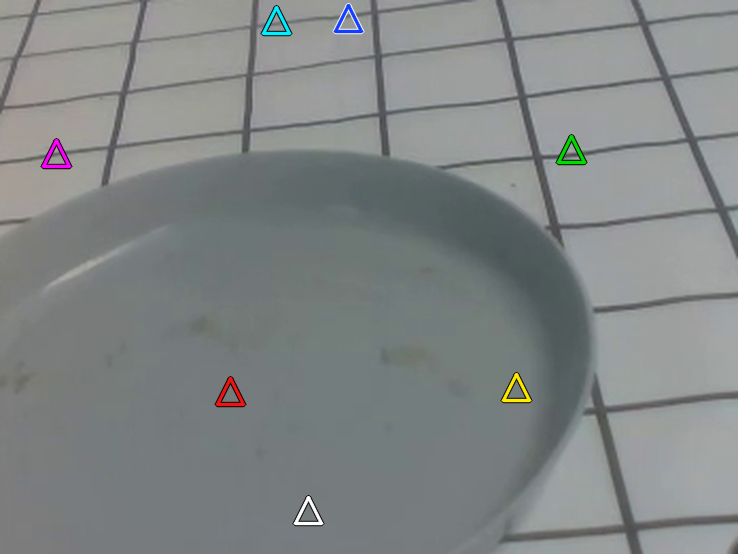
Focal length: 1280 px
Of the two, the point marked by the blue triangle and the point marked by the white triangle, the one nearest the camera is the point marked by the white triangle.
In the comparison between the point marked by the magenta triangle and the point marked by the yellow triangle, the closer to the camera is the point marked by the yellow triangle.
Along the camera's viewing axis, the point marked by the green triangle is 0.465 m out.
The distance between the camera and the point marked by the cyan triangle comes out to 0.579 m.
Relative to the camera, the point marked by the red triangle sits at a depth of 0.366 m.
